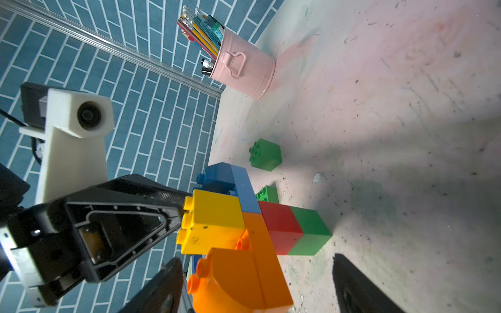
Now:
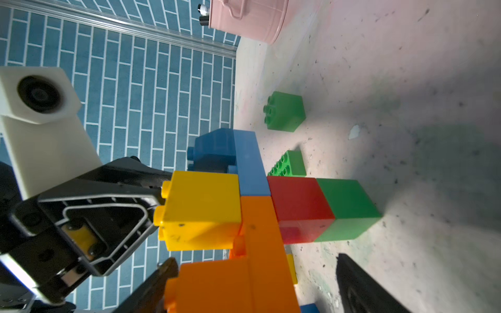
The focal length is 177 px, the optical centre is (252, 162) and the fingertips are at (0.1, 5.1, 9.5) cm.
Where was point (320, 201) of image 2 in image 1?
[293, 221]
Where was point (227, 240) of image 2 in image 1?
[230, 244]
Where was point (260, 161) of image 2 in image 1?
[252, 189]
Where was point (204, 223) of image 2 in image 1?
[221, 227]
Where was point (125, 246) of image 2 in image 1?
[134, 252]
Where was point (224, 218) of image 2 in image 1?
[234, 225]
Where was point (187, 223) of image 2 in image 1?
[210, 226]
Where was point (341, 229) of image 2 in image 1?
[306, 245]
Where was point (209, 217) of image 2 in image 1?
[224, 223]
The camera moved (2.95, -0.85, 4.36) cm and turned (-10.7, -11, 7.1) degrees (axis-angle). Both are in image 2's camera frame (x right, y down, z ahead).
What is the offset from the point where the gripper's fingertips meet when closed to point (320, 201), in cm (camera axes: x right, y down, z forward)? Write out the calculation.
In image 1: (293, 221)
Lens distortion: small, but non-square pixels can throw off triangulation
Estimated depth ≈ 11.6 cm
Right of the camera ≈ 4.4 cm
Down from the camera ≈ 2.4 cm
From the fingertips = (right, down, depth) - fingertips = (4.4, 2.4, 11.6) - (0.1, 5.1, 9.5) = (4.3, -2.7, 2.1) cm
Between the fingers? no
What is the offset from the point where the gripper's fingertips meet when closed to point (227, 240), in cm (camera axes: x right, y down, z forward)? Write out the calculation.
In image 1: (230, 244)
Lens distortion: small
Without the rotation = (230, 244) rotated by (10.7, 11, -7.1) degrees = (272, 207)
Shift in x = 272 - 227 = 45 px
Pixels from centre = 272 - 252 = 20 px
Depth = (focal length × move right - pixels from centre × move ahead) / shift = (177 × 2.95 - 20 × 4.36) / 45 = (522.15 - 87.2) / 45 = 434.95 / 45 = 9.7 cm
Right of the camera ≈ -1.4 cm
Down from the camera ≈ 4.0 cm
From the fingertips = (right, down, depth) - fingertips = (-1.4, 4.0, 9.7) - (0.1, 5.1, 9.5) = (-1.5, -1.1, 0.2) cm
Between the fingers? maybe
